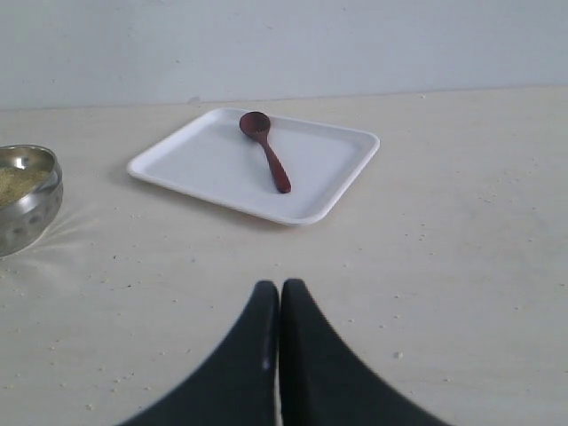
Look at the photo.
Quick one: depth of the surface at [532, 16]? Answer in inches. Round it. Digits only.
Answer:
23
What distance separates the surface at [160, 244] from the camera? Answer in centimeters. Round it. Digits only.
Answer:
42
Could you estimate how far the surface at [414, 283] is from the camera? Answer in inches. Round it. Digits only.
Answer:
14
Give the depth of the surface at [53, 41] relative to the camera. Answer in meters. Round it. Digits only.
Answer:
0.65
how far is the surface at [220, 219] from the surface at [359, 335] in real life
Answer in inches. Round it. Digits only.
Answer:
7
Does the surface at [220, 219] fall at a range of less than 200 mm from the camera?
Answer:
no
